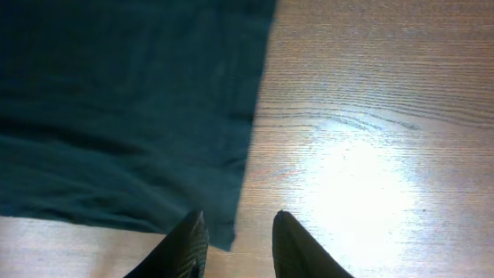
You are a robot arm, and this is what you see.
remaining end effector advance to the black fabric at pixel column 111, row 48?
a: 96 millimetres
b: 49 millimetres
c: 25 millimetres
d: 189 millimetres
d
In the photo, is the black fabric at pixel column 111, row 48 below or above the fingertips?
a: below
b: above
b
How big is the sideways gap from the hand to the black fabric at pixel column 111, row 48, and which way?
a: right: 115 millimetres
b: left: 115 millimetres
b
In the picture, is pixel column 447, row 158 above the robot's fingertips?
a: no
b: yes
b
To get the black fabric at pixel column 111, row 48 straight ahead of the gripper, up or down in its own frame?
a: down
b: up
b
